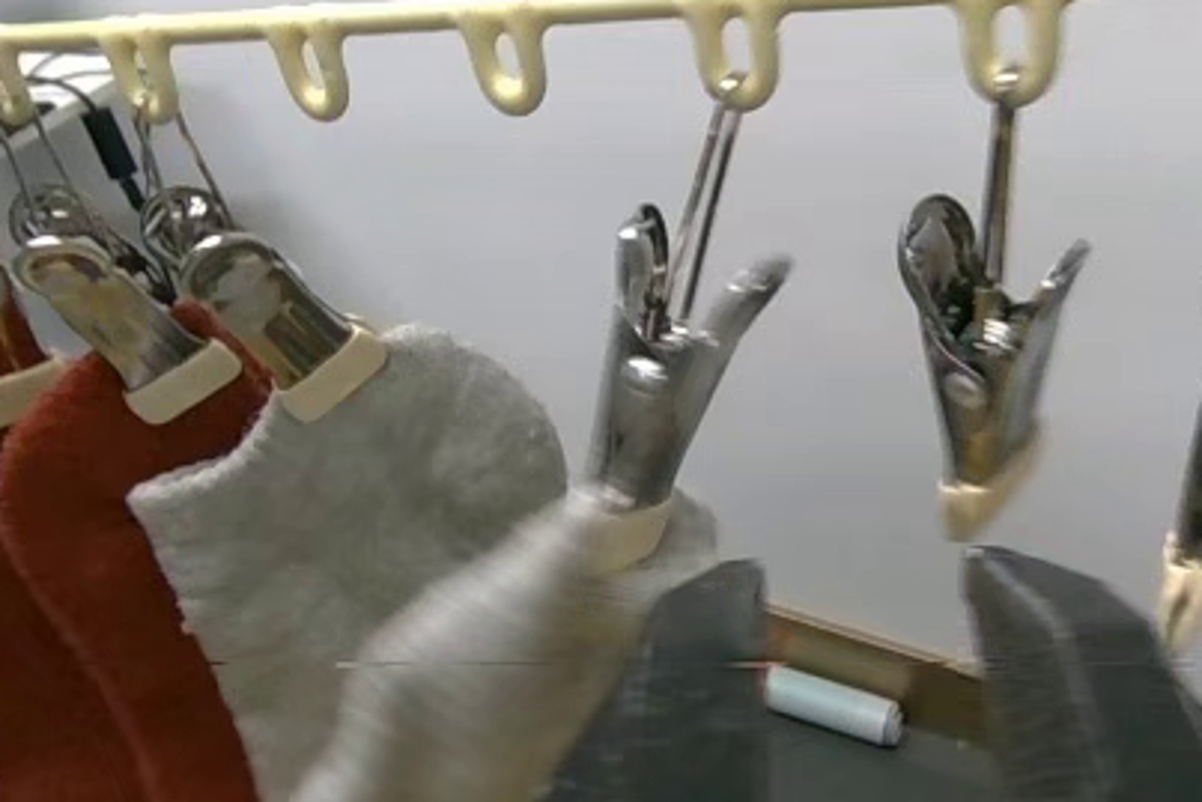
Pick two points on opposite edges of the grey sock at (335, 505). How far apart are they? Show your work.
Physical size: about 8.2 cm
Edges: (206, 654), (473, 349)
Size in pixels = sqrt((473 - 206)^2 + (654 - 349)^2) = 405 px
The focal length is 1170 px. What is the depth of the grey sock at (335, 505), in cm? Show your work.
Distance from the camera = focal length * physical size / size in pixels = 1170 * 8.2 / 405 = 23.7 cm
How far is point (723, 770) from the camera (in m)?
0.071
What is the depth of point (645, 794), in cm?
6.9
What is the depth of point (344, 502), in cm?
23.3
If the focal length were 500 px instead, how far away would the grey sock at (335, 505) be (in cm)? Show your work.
Distance from the camera = focal length * physical size / size in pixels = 500 * 8.2 / 405 = 10.1 cm
